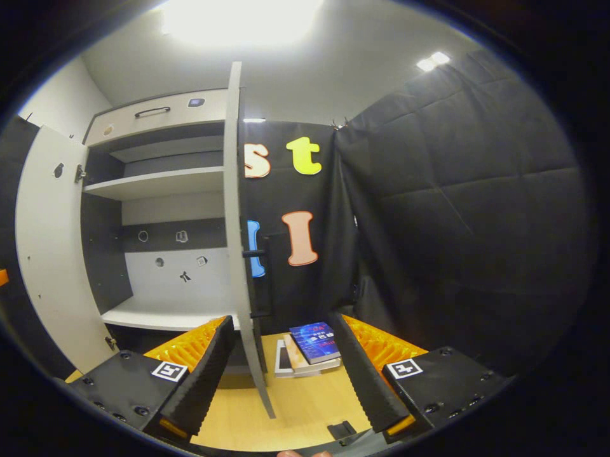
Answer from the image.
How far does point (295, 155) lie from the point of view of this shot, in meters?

Approx. 1.101 m.

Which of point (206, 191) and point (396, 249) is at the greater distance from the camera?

Point (396, 249).

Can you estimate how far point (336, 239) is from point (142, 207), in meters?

Approx. 0.964 m.

